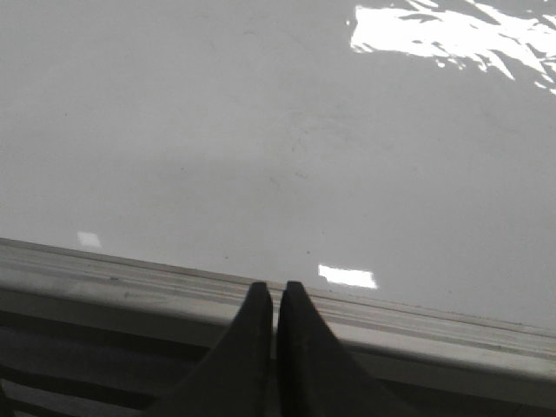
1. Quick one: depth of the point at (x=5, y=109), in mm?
Approximately 197 mm.
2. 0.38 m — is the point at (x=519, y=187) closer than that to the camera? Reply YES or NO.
YES.
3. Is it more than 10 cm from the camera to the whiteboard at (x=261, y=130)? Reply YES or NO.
YES.
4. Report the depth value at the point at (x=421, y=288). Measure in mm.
Approximately 184 mm.
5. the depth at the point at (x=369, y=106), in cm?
Approximately 19.4 cm.
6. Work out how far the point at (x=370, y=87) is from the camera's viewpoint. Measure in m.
Approximately 0.194 m.
